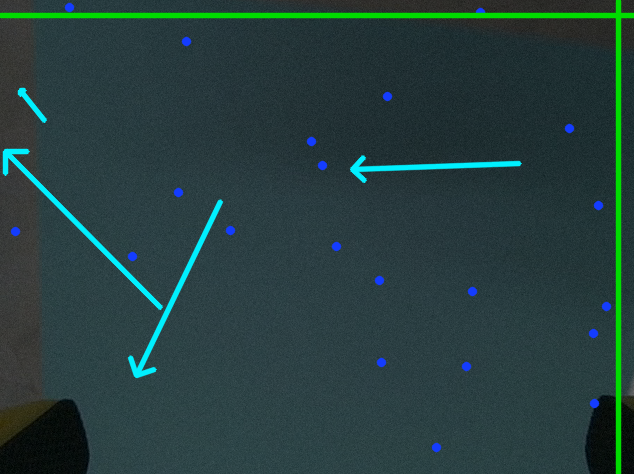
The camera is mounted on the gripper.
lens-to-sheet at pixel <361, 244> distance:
14.2 cm
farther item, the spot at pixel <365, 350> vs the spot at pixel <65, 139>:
The spot at pixel <65, 139>
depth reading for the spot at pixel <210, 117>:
15.3 cm
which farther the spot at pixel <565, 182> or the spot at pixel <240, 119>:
The spot at pixel <240, 119>
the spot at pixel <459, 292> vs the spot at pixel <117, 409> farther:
The spot at pixel <117, 409>
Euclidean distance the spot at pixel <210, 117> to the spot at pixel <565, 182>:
9.3 cm
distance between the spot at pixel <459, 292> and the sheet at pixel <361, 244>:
2.7 cm
